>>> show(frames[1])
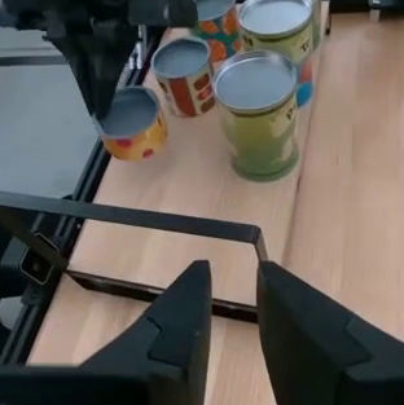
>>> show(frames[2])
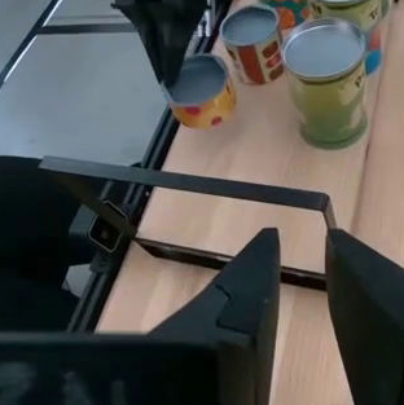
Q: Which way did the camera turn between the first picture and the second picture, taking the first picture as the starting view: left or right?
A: left
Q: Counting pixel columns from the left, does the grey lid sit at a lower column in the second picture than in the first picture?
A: no
